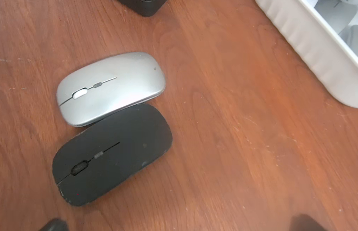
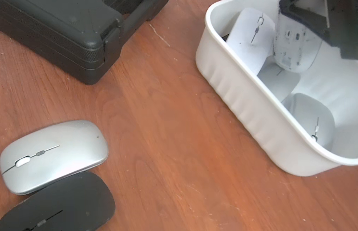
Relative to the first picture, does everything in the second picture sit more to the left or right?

left

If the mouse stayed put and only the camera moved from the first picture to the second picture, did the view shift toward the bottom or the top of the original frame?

the top

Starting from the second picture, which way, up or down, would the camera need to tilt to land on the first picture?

down

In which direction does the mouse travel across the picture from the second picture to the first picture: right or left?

right

